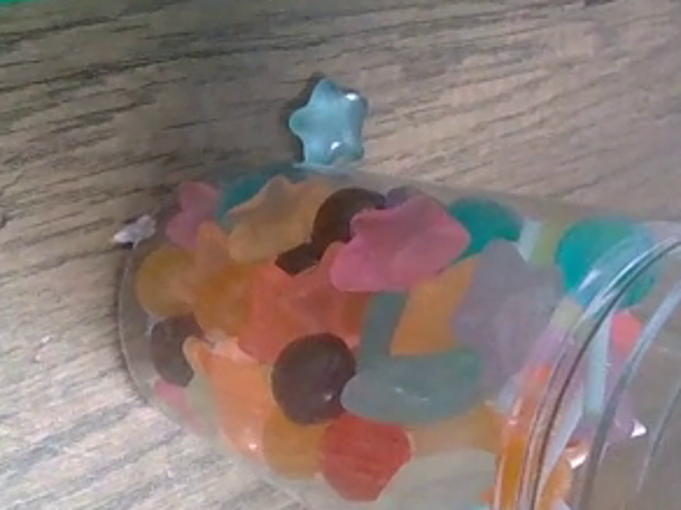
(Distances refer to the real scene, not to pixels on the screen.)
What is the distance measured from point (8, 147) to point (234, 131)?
5.0 centimetres

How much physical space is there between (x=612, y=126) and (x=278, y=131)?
126 mm

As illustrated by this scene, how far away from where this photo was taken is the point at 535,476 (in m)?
0.117

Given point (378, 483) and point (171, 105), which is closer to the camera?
point (378, 483)

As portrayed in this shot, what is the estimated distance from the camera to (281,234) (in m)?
0.160

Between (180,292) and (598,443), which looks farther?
(180,292)

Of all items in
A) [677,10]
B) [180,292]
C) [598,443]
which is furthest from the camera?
[677,10]

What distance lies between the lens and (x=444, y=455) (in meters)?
0.125

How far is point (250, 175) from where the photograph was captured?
7.40 inches

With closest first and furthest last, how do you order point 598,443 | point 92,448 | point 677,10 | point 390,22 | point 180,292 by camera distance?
point 598,443 < point 180,292 < point 92,448 < point 390,22 < point 677,10

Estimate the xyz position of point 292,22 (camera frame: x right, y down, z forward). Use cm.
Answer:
(-1.1, -5.1, 20.5)

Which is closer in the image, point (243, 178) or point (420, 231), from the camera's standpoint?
point (420, 231)

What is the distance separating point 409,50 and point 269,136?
0.046 metres

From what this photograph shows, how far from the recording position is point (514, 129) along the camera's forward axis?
10.13 inches

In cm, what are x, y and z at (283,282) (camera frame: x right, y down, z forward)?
(-1.0, 0.5, 15.4)

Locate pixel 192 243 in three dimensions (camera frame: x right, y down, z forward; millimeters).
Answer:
(-28, -2, 172)

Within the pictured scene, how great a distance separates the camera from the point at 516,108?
0.257 meters

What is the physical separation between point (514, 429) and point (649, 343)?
20 mm

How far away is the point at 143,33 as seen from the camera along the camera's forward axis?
18.3cm

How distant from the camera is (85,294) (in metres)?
0.183

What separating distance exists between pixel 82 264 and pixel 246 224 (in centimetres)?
3.8

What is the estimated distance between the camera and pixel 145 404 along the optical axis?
19.6cm
